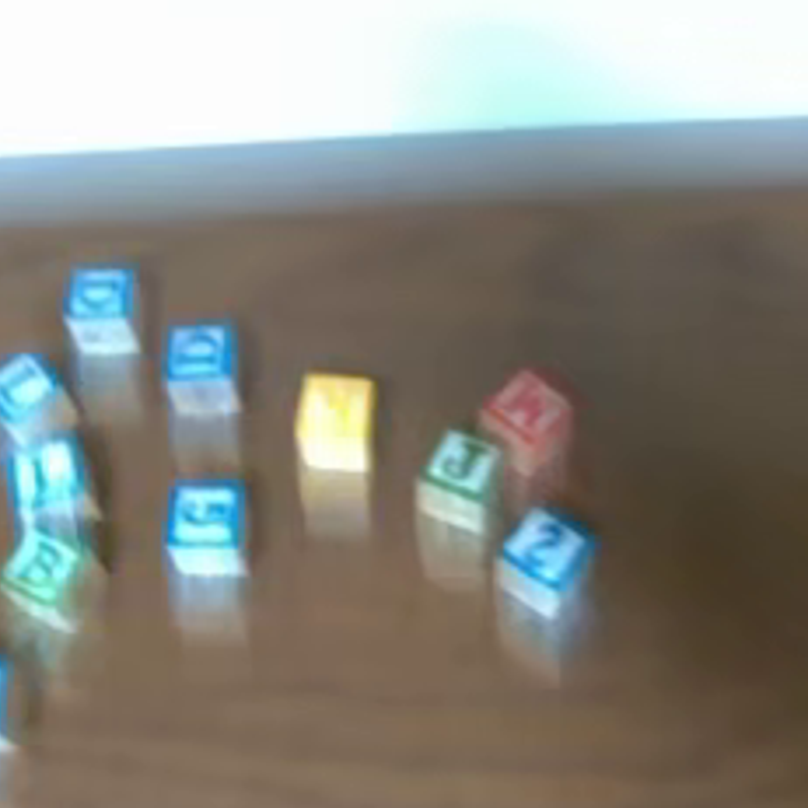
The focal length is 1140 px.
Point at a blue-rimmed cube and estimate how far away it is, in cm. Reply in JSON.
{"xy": [99, 295], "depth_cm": 53.1}
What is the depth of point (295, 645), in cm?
47.2
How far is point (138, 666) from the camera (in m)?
0.47
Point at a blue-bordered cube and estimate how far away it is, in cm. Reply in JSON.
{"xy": [208, 498], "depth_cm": 47.5}
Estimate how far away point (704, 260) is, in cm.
55.8
